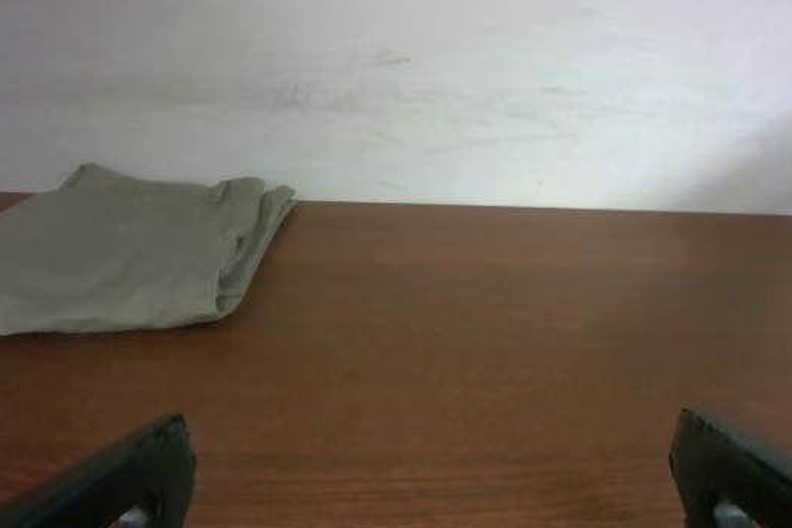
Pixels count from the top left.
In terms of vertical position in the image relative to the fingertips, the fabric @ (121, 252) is further up.
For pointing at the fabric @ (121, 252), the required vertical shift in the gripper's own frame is down.
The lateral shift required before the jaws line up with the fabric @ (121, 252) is 28 cm left.
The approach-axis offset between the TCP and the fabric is 33 cm.
